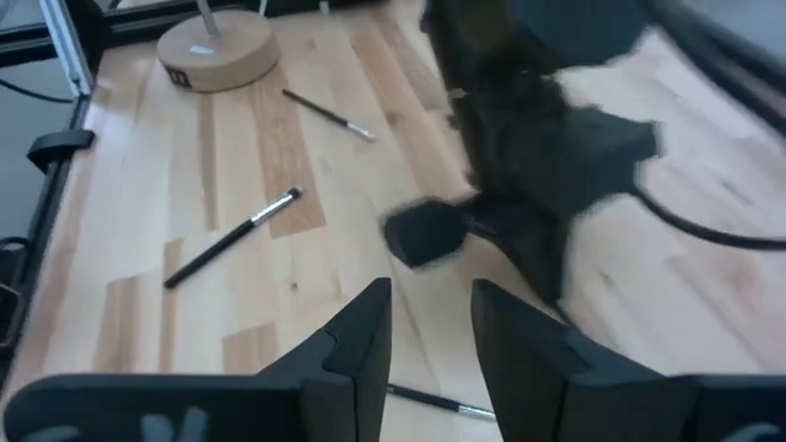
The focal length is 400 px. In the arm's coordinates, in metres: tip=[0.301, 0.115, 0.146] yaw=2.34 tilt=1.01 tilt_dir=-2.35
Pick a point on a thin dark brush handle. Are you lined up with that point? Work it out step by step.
Thin dark brush handle: pixel (247, 226)
Spot straight below the gripper: (421, 419)
Offset right in the image ≈ -0.140 m
Offset up in the image ≈ 0.150 m
Image right, in the arm's axes = (cos(yaw), sin(yaw)) = (cos(2.34), sin(2.34)) = (-0.696, 0.718)
Image up, in the arm's axes = (-sin(yaw), cos(yaw)) = (-0.718, -0.696)
Move = offset right × image right + offset up × image up = -0.140 × (-0.696, 0.718) + 0.150 × (-0.718, -0.696) = (-0.010, -0.205) m
New position = tip + move = (0.301, 0.115) + (-0.010, -0.205) = (0.291, -0.090) m
Distance to move = √((-0.010)² + (-0.205)²) = 0.205 m
Lined up (within 0.02 m)? 0.205 ≥ 0.02, so no
